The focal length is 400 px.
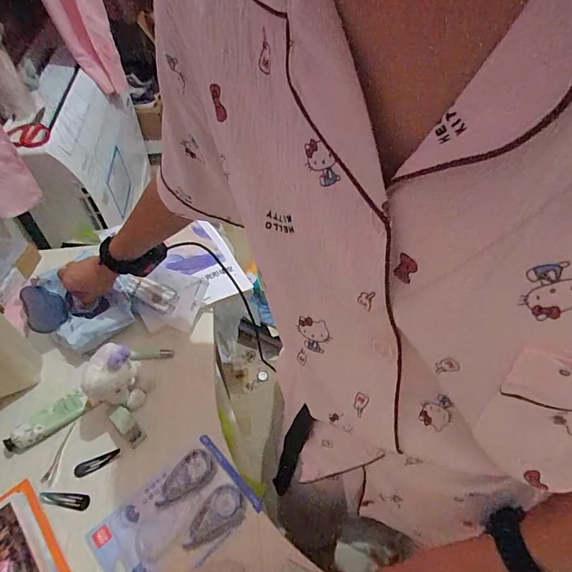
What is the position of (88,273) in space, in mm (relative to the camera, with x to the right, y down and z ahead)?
(-352, -22, 712)

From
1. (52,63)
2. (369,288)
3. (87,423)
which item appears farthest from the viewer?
(52,63)

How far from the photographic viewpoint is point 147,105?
5.155 feet

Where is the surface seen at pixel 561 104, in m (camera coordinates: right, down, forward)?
(0.086, -0.057, 0.125)

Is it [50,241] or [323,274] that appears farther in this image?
[50,241]

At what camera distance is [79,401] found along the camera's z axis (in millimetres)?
621

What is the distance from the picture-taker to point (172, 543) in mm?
504

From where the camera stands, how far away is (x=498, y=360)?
193mm

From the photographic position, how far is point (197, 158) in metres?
0.365

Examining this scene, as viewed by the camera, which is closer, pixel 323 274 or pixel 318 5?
pixel 318 5

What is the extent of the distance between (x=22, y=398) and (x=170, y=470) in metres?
0.279

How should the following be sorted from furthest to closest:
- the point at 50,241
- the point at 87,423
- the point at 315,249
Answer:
1. the point at 50,241
2. the point at 87,423
3. the point at 315,249

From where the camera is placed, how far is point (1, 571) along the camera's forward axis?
0.467 meters

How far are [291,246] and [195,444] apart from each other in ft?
1.452

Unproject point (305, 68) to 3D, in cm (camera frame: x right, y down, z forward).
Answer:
(0.9, -10.0, 18.5)

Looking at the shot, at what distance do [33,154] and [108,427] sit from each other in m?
0.673

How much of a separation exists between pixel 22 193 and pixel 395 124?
3.121ft

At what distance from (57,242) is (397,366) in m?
1.016

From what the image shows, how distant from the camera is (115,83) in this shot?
49.14 inches

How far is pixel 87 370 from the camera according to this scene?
553 mm

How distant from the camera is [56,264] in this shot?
0.811 meters

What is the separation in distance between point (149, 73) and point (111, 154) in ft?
2.020

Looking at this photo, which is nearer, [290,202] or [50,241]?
[290,202]
